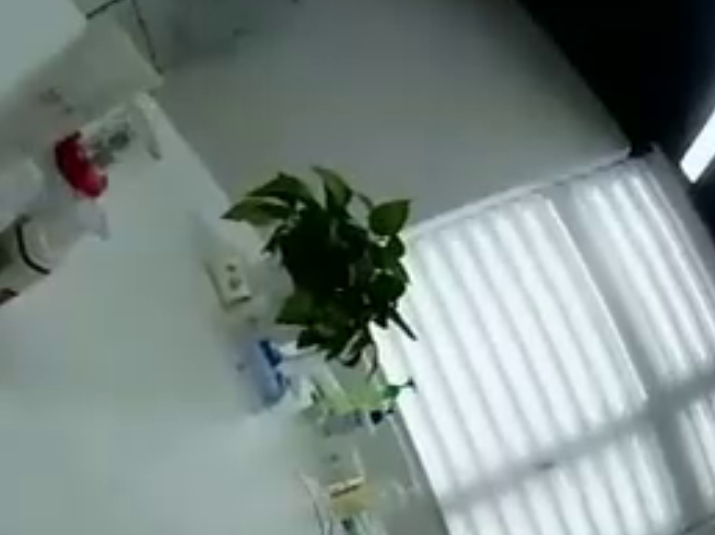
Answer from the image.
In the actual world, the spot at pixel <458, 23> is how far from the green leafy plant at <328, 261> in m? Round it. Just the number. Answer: 2.5
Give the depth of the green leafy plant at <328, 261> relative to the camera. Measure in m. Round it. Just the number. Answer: 1.0
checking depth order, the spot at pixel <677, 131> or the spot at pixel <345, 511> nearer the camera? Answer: spot at pixel <345, 511>
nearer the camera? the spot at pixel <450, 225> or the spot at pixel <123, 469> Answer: spot at pixel <123, 469>
